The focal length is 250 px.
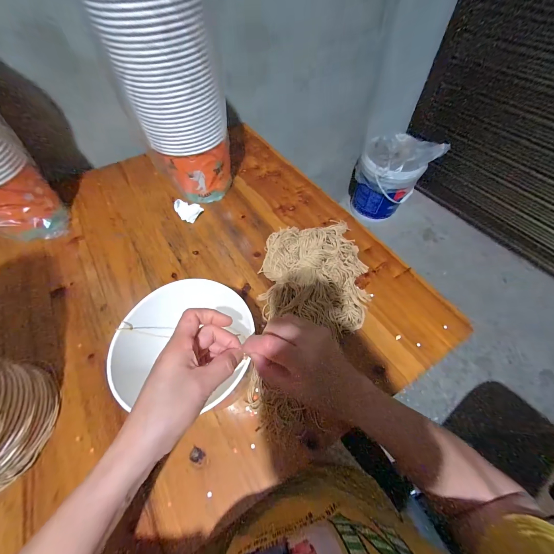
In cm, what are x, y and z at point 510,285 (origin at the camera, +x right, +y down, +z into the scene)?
(116.7, 4.1, 122.8)

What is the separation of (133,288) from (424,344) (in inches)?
21.18

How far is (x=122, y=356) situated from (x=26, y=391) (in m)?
0.189

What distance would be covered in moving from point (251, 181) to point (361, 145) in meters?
0.981

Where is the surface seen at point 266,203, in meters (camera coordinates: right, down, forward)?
(-0.025, -0.177, 0.596)

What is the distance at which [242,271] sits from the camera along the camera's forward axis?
0.492m

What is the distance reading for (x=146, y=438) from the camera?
0.189m

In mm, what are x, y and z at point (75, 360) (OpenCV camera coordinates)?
(-338, 140, 412)

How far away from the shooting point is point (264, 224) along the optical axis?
0.559 meters

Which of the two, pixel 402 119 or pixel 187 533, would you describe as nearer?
pixel 187 533

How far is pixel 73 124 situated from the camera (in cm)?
64.2

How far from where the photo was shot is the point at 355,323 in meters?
0.412

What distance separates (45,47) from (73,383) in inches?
28.37

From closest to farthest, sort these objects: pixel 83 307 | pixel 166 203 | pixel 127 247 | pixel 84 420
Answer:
pixel 84 420 < pixel 83 307 < pixel 127 247 < pixel 166 203

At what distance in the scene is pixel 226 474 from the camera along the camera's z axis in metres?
0.326

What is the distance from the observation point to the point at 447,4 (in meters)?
0.962

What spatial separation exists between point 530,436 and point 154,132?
1.159m

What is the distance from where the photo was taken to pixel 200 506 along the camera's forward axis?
31.1 cm

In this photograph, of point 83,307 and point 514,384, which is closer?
point 83,307

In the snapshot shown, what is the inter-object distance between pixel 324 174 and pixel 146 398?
1414 mm

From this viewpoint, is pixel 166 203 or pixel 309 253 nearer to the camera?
pixel 309 253

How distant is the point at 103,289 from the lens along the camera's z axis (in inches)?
19.16

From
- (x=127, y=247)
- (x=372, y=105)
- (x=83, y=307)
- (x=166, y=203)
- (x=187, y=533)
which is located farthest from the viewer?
(x=372, y=105)
